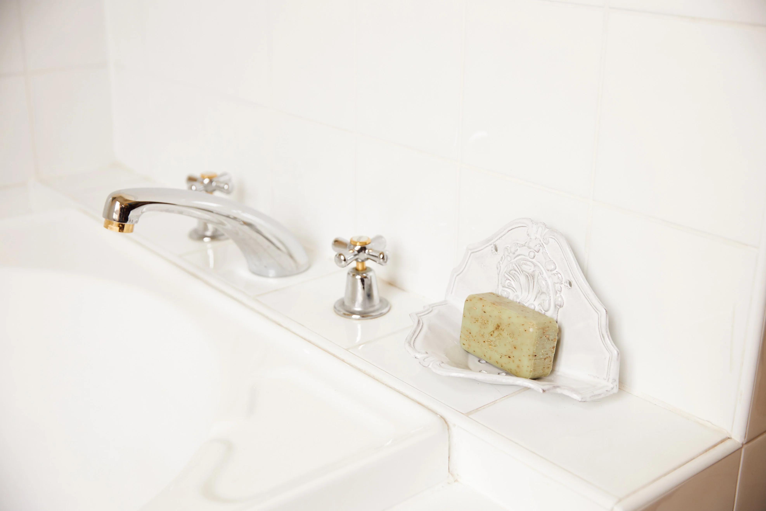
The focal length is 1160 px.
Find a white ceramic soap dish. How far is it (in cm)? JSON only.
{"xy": [531, 286], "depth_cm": 93.6}
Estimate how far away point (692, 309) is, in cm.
85.4
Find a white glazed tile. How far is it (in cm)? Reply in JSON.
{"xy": [600, 437], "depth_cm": 85.8}
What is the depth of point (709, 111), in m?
0.814
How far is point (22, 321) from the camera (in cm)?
119.1
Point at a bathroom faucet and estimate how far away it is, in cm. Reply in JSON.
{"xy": [218, 214], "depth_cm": 108.2}
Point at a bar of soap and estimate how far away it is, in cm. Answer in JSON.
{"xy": [509, 335], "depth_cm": 91.3}
